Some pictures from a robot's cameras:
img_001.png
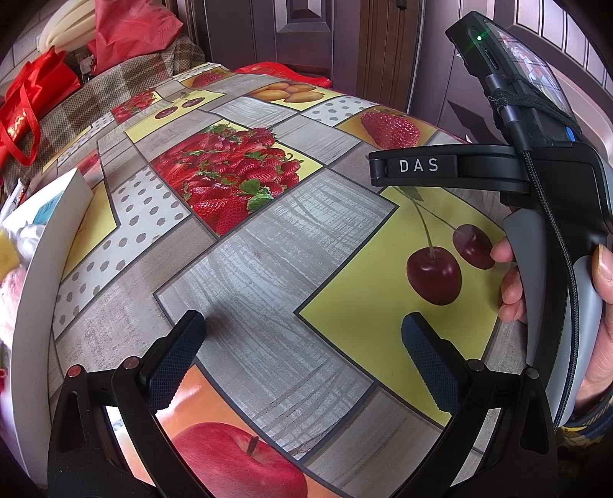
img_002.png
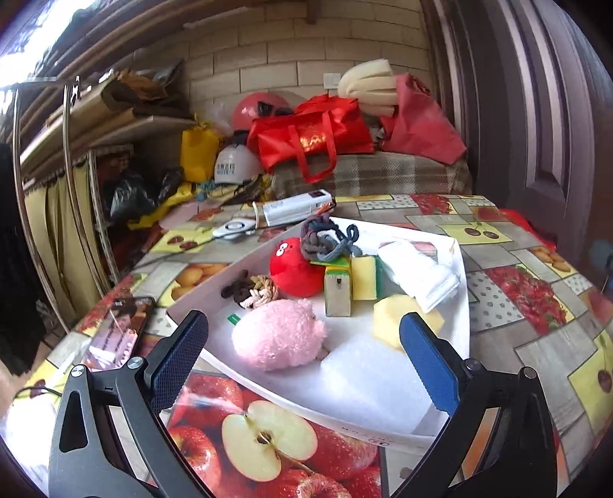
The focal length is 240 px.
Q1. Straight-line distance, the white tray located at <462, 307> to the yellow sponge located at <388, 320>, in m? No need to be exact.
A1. 0.08

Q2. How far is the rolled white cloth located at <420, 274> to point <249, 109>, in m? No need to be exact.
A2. 0.85

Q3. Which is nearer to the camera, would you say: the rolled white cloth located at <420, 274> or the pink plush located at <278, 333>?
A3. pink plush

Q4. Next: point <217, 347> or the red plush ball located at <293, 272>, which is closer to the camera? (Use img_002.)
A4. point <217, 347>

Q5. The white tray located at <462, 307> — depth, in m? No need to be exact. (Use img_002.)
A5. 0.19

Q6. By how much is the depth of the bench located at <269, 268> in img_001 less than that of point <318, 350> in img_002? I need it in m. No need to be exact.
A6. 0.04

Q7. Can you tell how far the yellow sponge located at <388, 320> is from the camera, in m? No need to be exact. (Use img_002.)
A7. 0.18

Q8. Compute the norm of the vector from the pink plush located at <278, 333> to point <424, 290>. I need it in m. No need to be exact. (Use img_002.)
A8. 0.13

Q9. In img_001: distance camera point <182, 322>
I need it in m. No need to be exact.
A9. 0.09

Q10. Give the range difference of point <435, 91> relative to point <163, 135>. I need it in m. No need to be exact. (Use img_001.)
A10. 0.14

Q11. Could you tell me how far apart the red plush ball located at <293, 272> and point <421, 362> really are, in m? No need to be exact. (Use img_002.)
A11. 0.17

